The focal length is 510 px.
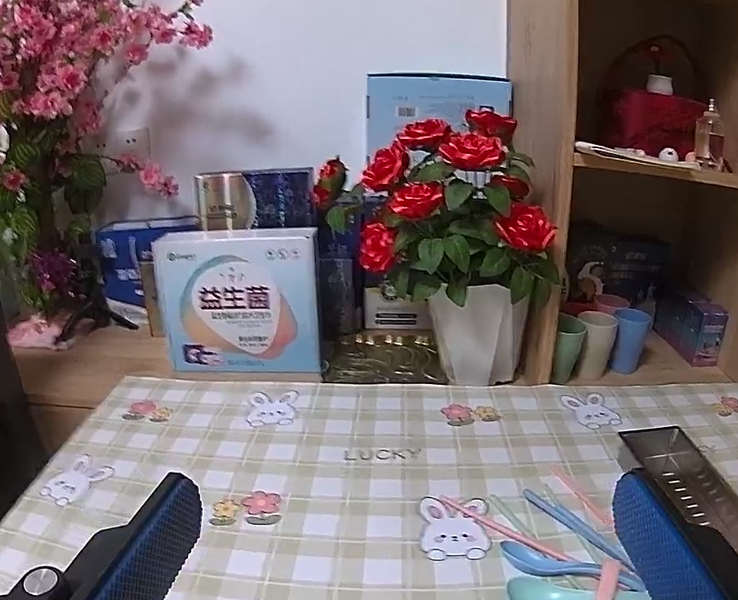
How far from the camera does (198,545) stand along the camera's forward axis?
1.474 ft

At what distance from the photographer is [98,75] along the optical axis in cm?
97.5

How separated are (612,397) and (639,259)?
39.5 centimetres

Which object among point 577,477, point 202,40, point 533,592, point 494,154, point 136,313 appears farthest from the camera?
point 136,313

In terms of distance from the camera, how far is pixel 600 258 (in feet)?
2.94

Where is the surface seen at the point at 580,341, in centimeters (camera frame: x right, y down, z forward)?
(33.7, 6.4, 76.3)

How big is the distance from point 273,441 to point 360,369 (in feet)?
0.88

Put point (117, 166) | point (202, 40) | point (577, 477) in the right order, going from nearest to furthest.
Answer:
point (577, 477) → point (202, 40) → point (117, 166)

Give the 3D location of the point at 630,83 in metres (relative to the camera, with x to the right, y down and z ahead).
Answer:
(0.501, -0.434, 0.841)

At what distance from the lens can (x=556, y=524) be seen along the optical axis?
47.0cm

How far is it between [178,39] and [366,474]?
2.559 ft

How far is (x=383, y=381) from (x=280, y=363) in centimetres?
17.8

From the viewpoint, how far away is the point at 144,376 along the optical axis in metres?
0.86

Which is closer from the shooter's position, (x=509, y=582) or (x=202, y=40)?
(x=509, y=582)

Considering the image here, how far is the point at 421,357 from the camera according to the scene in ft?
2.98

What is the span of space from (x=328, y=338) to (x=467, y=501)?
0.52 meters

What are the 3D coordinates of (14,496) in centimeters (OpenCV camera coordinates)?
(-62.8, 32.8, 68.4)

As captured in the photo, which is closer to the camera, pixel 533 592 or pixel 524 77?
pixel 533 592

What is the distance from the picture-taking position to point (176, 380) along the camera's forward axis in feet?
2.78

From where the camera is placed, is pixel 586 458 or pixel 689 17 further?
pixel 689 17

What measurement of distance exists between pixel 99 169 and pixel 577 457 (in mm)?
1042

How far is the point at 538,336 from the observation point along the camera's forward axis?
75.3 centimetres

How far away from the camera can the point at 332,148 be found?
1015 mm
